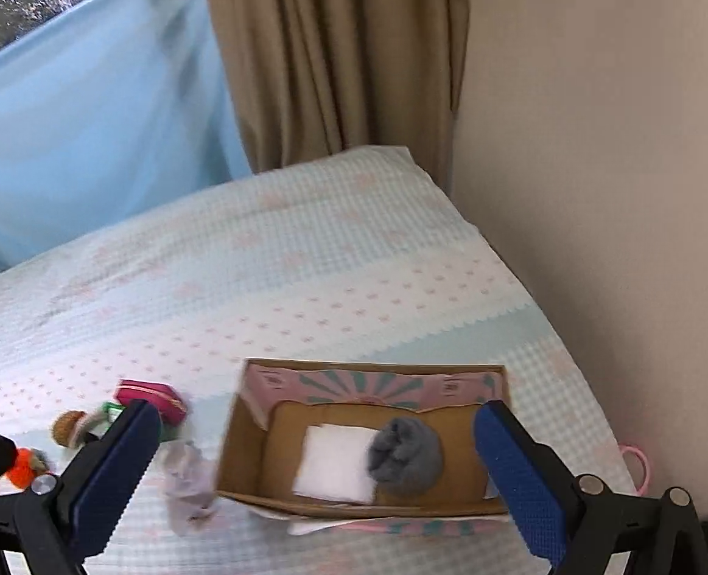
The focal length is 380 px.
Along the camera's viewing axis, pixel (439, 195) is 31 inches out.
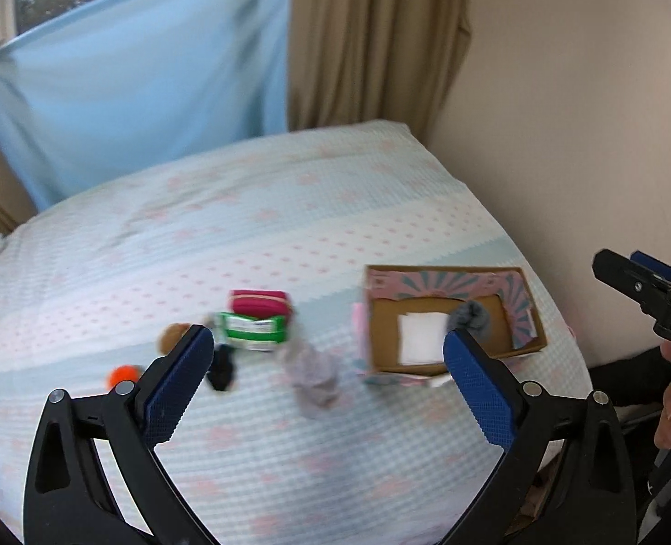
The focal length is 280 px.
Along the camera's viewing axis, pixel (392, 272) is 19 inches out.
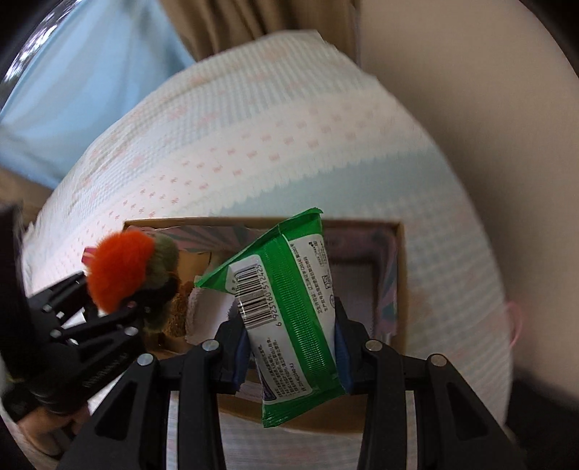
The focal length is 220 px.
Along the camera's viewing axis, pixel (322, 377) is 4 inches out.
